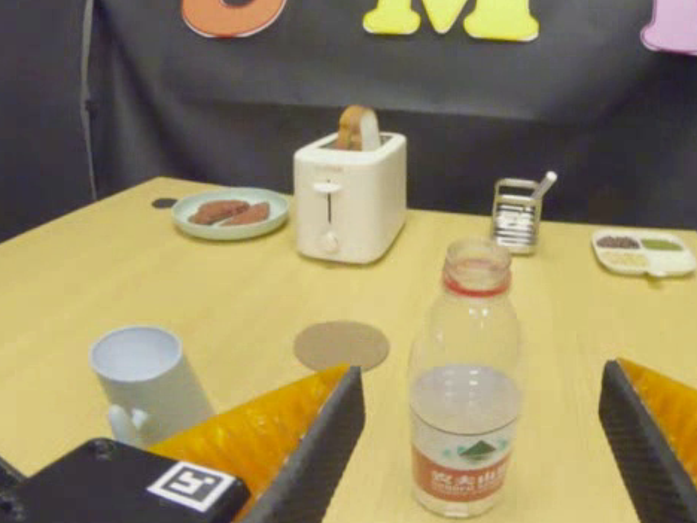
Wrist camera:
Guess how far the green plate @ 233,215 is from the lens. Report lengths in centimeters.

78.2cm.

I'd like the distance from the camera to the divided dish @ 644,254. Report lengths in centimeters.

58.3cm.

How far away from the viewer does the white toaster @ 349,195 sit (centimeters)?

60.9cm.

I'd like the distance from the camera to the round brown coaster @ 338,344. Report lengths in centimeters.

49.4cm.

